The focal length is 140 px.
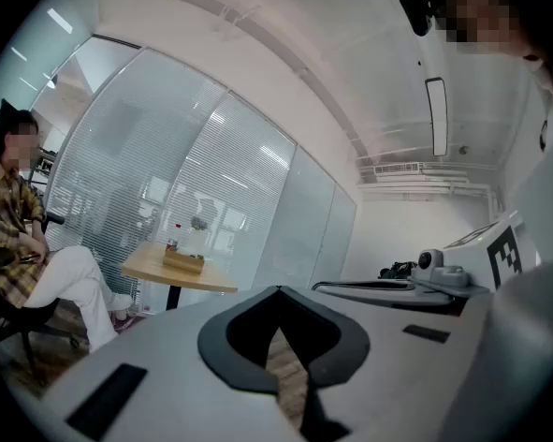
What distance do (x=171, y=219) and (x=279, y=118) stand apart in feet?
5.336

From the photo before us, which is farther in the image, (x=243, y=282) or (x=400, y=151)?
(x=400, y=151)

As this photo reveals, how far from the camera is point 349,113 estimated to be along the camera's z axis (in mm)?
1987

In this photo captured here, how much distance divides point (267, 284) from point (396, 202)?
3147 millimetres

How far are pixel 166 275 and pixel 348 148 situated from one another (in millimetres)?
3420

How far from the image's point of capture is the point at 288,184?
5.526 feet

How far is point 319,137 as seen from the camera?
6.569ft

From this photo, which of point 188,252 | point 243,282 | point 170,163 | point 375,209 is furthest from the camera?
point 375,209

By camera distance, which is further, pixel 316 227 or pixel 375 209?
pixel 375 209

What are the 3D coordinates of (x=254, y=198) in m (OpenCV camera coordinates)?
(-0.223, -0.238, 1.441)

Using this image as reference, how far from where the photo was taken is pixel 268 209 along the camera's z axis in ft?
5.079

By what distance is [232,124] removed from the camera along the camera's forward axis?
1.219 meters

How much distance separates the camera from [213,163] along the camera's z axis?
1.170m

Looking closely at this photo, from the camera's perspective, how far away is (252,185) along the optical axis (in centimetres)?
141.3

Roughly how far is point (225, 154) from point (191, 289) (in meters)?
1.290

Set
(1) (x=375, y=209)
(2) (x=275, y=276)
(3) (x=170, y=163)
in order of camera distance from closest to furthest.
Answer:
1. (3) (x=170, y=163)
2. (2) (x=275, y=276)
3. (1) (x=375, y=209)

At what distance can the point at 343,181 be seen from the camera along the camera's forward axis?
8.250ft

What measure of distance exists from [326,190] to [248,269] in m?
1.648

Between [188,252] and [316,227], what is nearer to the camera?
[188,252]

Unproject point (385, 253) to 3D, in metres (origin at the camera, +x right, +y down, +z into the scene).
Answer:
(2.224, 0.665, 2.409)

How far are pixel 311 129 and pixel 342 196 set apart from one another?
1.342m

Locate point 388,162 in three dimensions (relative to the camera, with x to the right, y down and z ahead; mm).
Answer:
(2528, -1319, 2538)

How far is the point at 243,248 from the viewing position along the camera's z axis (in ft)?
4.619
